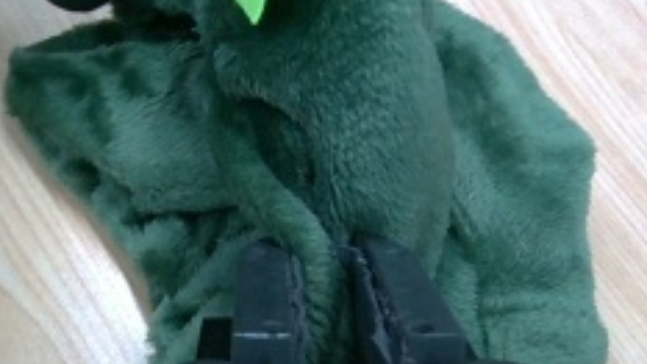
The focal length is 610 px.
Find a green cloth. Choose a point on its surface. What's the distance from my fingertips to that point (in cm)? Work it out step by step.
Where the fingertips would meet: pixel (318, 282), depth ≈ 11.2 cm
Green cloth: pixel (340, 120), depth ≈ 9.9 cm
Forward = object depth - fingertip depth = 9.9 - 11.2 = -1.3 cm
Right of the fingertips ≈ 0.3 cm
Down from the fingertips ≈ -2.7 cm
Straight-line distance = sqrt(forward^2 + right^2 + down^2) = sqrt((-1.3)^2 + 0.3^2 + (-2.7)^2) = 3.0 cm
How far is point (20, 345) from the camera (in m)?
0.154
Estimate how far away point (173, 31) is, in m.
0.172
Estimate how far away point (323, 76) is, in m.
0.100
